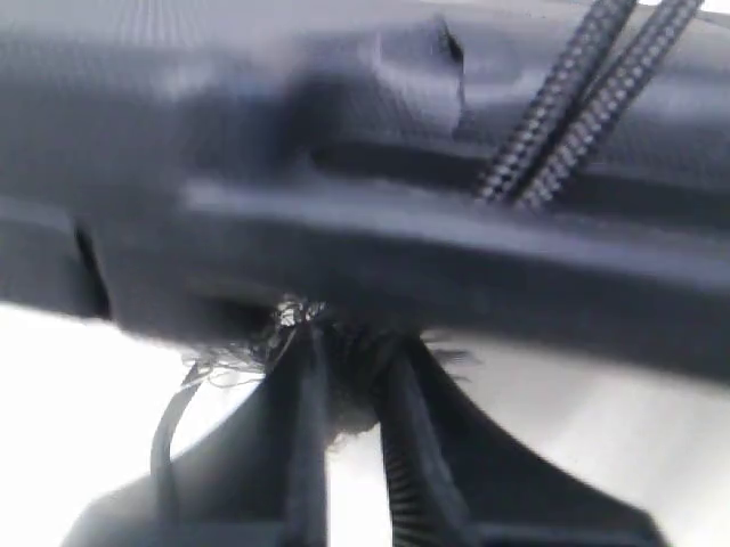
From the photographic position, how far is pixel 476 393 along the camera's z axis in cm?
23.3

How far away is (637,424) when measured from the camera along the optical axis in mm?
224

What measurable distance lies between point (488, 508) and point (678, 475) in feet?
0.667

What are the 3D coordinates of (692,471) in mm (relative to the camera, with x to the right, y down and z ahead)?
(126, 85, 217)

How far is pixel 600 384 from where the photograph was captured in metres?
0.229

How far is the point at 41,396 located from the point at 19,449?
2.4cm

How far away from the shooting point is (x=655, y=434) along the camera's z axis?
22.3cm

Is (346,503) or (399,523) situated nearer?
(399,523)

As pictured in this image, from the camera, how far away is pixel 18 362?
0.263m

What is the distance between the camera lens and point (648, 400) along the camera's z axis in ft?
0.742

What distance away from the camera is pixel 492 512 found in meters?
0.055

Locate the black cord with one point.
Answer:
[170, 429]

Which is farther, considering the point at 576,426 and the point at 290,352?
the point at 576,426

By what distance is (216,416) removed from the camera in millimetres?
243

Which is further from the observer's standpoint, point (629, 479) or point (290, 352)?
point (629, 479)

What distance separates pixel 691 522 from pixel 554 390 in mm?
66

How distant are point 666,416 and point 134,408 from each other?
0.223 metres

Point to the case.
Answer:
(286,149)

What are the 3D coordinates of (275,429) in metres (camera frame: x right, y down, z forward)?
(-0.012, 0.024, 0.076)
